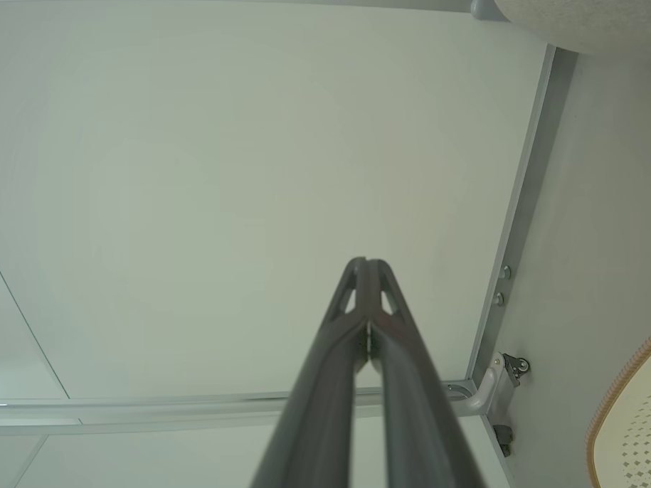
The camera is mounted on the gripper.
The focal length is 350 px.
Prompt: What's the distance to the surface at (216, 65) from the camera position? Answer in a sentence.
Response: It's about 24.1 inches away.

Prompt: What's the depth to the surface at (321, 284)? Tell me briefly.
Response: About 33.2 inches from the camera.

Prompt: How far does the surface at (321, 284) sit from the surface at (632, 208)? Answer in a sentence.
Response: It comes to 24.2 inches.

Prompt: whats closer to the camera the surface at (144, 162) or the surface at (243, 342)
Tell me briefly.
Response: The surface at (144, 162), it seems.

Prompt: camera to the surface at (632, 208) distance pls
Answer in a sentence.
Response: I'd say 19.3 inches.

